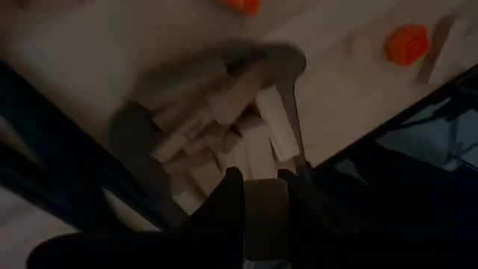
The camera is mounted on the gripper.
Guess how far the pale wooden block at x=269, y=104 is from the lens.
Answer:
approx. 21 cm
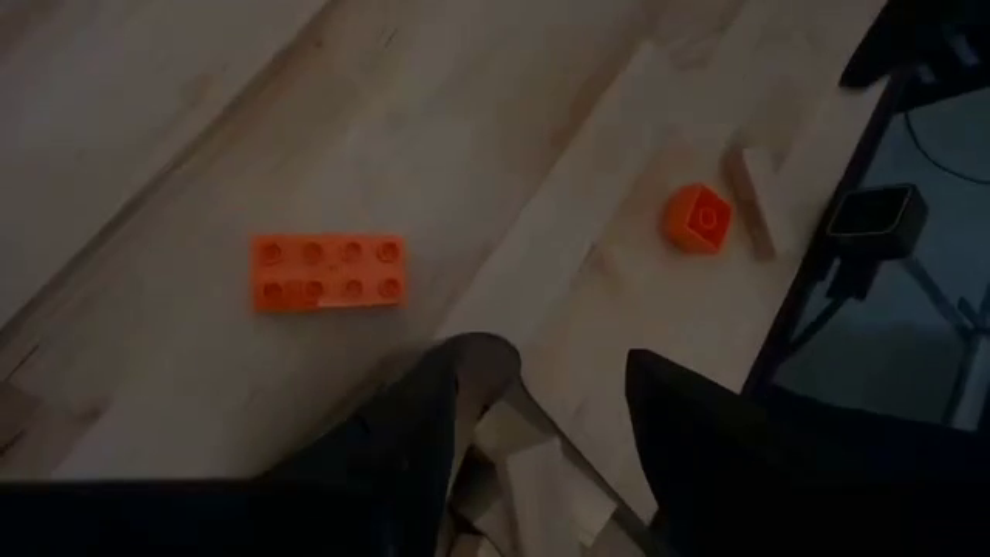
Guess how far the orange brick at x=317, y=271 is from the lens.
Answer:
approx. 21 cm
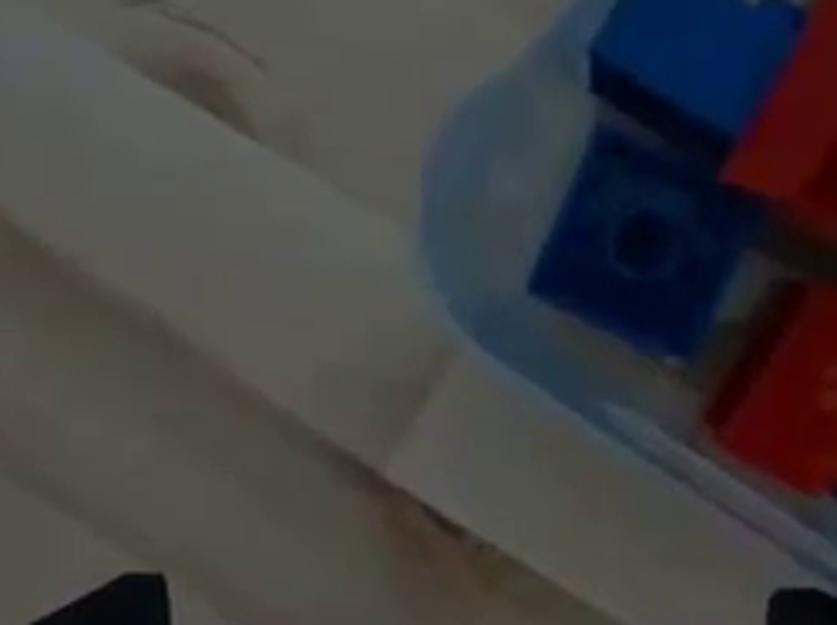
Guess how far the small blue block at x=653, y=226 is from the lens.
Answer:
approx. 19 cm
